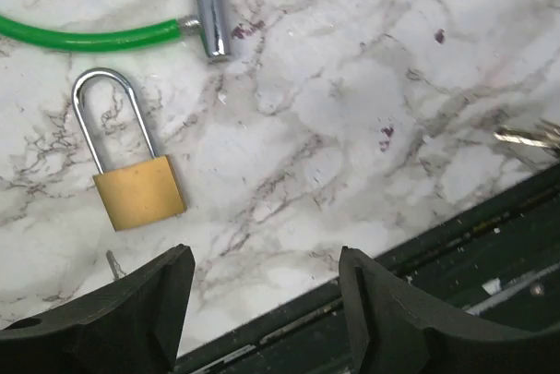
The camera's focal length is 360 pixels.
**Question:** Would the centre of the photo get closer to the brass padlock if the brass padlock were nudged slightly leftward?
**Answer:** No.

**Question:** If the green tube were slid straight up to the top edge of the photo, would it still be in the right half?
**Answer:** No.

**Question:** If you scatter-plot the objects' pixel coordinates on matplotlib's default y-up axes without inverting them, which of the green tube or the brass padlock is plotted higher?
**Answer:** The brass padlock.

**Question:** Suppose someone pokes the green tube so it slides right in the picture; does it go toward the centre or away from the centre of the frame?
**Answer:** Toward the centre.

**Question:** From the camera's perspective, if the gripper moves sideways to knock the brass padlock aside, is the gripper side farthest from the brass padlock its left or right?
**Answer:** Right.

